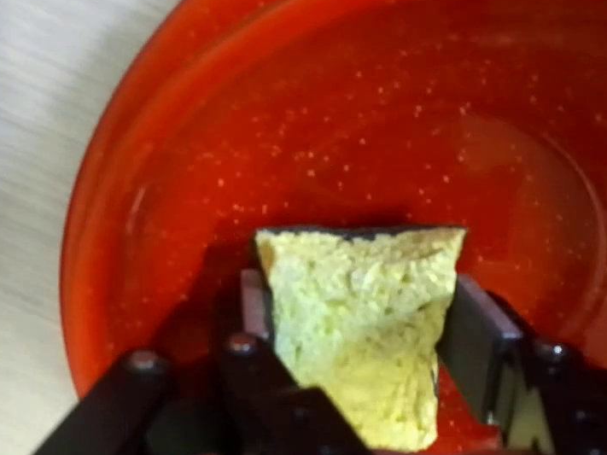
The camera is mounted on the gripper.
The distance from the camera to the point at (379, 253) is 15.8 centimetres.
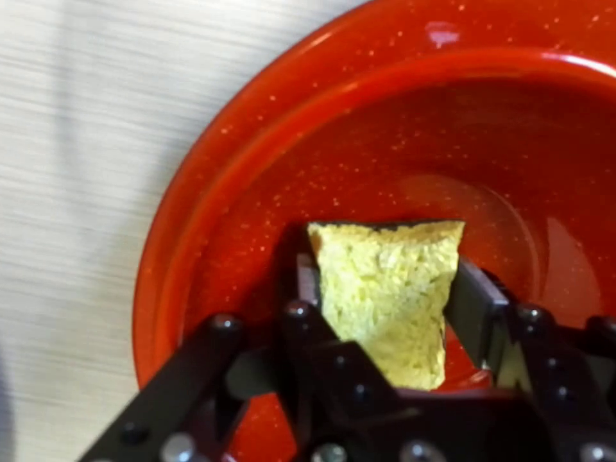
The distance from the camera to the point at (84, 180) is 16.9 centimetres.
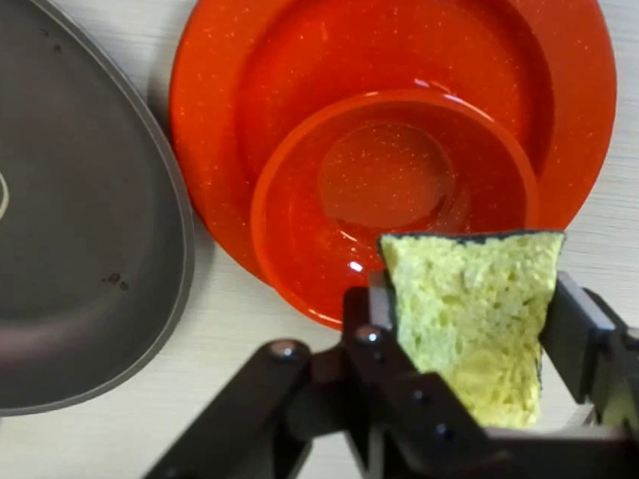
The distance from the camera to the point at (325, 461) is 51.4 centimetres.
